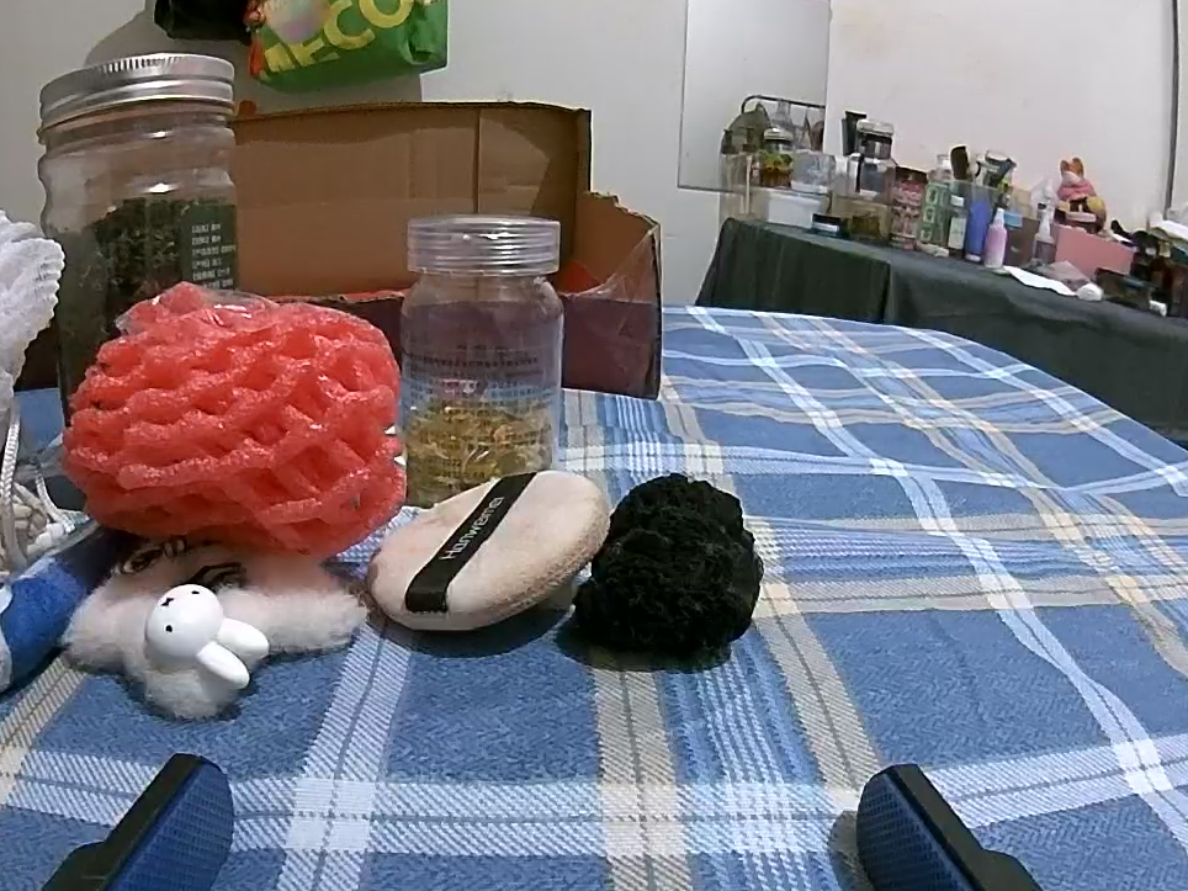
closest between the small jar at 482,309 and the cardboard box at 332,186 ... the small jar
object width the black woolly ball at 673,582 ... 0.031 metres
